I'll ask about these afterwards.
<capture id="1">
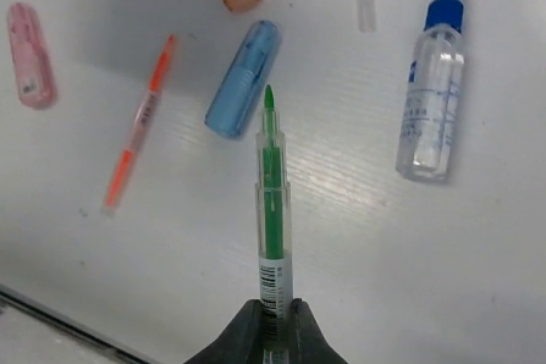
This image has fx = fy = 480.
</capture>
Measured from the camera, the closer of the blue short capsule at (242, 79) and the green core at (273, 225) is the green core.
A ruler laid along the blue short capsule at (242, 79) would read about 0.087 m.
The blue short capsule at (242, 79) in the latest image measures 0.028 m across.
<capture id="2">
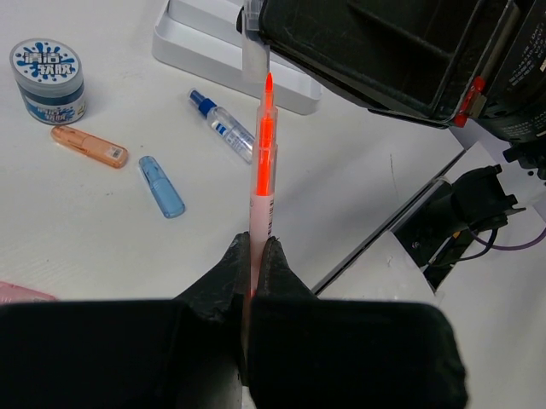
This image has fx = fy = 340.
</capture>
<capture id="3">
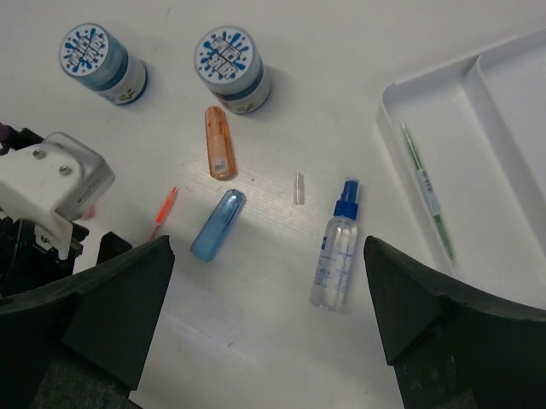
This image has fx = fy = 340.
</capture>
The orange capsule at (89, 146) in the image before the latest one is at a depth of 0.389 m.
